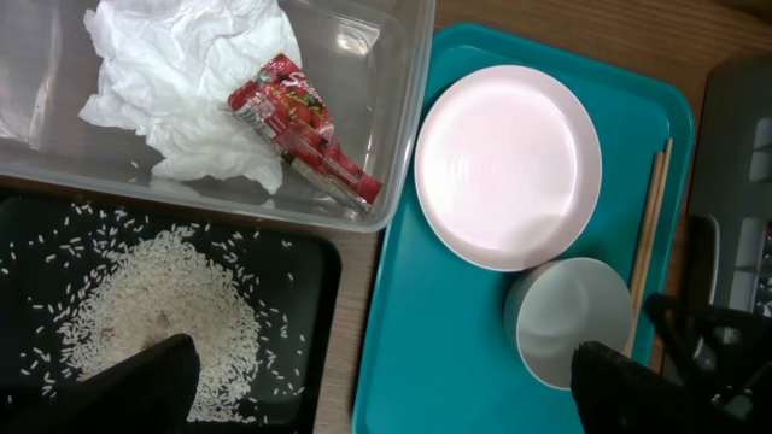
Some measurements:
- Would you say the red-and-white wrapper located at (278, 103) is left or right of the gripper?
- Left
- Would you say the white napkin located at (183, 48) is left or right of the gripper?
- Left
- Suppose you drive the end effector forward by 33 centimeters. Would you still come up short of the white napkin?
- No
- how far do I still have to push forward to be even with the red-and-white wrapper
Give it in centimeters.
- 23.0 centimeters
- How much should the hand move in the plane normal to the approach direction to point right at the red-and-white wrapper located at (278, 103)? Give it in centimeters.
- 8.1 centimeters left; 2.1 centimeters up
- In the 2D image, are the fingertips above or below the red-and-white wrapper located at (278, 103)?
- Below
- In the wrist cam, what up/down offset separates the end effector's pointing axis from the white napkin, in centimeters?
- 5.9 centimeters up
